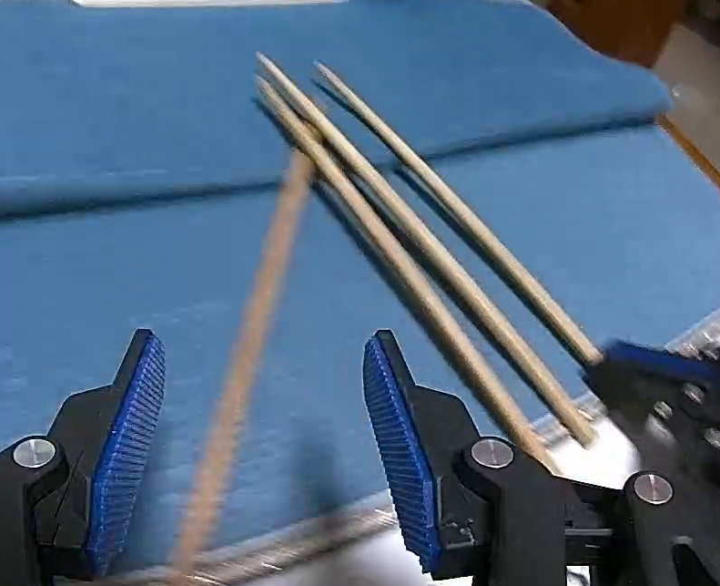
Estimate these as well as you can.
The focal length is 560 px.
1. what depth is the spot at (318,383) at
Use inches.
Looks like 7.6 in.
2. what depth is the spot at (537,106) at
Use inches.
Looks like 12.9 in.
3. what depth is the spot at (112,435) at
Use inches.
Looks like 3.3 in.
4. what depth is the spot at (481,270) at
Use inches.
Looks like 9.8 in.
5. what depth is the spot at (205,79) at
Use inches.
Looks like 10.3 in.
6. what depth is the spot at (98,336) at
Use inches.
Looks like 6.9 in.
